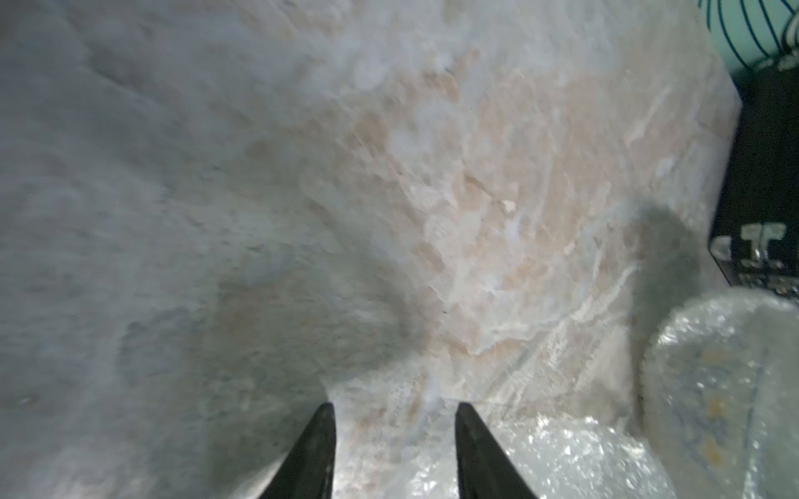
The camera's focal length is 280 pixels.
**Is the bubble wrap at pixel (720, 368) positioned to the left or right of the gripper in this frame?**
Right.

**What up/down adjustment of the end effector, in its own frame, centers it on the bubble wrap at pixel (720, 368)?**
Down by 1.4 in.

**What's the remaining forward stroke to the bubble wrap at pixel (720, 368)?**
Around 1.9 in.

